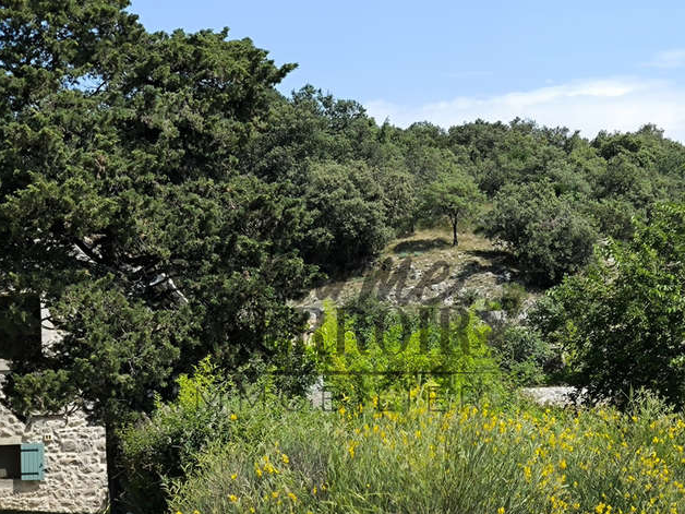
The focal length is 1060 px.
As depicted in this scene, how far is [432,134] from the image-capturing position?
71071mm

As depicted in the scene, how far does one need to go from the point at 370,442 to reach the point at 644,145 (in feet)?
196

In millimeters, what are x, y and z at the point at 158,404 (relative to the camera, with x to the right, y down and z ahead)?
(-2831, 2268, 16168)

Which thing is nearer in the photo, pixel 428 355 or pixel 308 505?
pixel 308 505

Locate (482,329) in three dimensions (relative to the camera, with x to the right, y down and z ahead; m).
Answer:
(2.92, 1.50, 21.98)

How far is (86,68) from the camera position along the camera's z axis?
1810 centimetres

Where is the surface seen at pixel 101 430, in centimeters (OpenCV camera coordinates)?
(-586, 422, 2553)

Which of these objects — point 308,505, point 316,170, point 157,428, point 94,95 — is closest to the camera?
point 308,505

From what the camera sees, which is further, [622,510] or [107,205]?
[107,205]

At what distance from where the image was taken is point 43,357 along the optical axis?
17.6 m

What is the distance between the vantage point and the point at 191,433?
15.1 metres

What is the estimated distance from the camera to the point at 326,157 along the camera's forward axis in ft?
176

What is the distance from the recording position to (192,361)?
17743 millimetres

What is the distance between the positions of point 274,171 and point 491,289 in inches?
458

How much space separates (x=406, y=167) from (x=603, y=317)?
1488 inches

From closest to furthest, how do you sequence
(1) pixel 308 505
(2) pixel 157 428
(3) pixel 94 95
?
(1) pixel 308 505 → (2) pixel 157 428 → (3) pixel 94 95

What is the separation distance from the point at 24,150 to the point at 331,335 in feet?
23.1

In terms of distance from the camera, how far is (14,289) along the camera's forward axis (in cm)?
1666

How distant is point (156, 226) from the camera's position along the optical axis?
57.3 ft

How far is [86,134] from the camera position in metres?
17.6

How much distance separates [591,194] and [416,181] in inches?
358

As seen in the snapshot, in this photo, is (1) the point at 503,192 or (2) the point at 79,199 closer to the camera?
(2) the point at 79,199

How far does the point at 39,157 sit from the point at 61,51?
1968 millimetres
